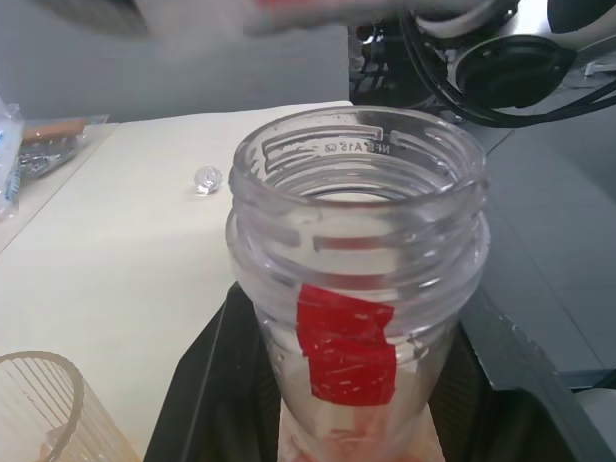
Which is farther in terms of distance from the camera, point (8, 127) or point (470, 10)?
point (8, 127)

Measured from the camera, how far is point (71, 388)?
0.467ft

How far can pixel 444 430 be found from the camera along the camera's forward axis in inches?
2.66

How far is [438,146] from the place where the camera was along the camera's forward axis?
6.7cm

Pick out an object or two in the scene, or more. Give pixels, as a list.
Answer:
- ribbed glass (37,404)
- small clear stopper (202,180)

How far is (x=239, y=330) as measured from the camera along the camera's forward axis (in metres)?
0.065

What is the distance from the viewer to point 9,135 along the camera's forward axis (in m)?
0.434

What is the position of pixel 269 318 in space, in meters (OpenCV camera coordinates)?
(-0.006, 0.014, 0.064)

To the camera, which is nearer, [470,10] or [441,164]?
[441,164]

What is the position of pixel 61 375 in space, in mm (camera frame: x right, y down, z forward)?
(-94, 55, 148)

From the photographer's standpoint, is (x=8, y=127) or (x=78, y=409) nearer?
(x=78, y=409)

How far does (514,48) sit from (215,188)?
312mm

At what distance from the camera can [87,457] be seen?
136 millimetres

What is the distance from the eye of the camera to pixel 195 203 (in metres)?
0.419

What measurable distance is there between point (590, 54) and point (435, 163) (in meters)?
0.236

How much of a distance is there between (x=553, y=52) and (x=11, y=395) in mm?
321

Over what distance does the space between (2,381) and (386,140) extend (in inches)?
6.79

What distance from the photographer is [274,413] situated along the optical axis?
0.067 m
